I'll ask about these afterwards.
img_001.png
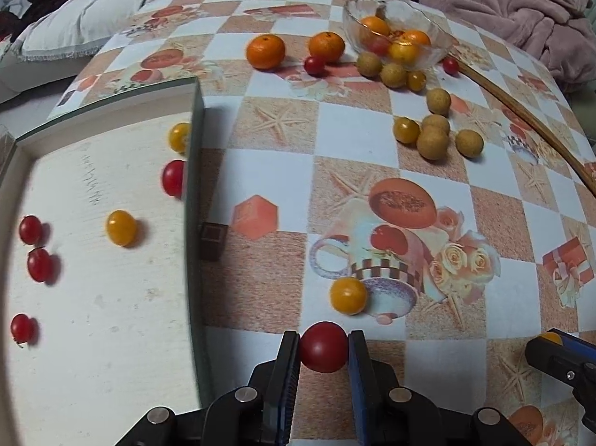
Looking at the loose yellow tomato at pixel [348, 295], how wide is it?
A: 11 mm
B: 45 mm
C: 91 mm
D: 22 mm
D
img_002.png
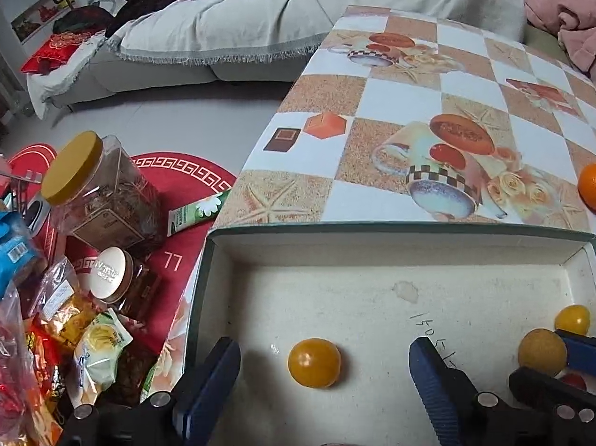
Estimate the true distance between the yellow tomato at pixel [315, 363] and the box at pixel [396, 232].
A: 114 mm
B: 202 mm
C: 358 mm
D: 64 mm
D
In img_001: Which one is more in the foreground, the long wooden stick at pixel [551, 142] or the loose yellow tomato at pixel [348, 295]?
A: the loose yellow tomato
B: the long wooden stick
A
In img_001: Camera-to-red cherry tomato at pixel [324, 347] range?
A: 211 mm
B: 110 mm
B
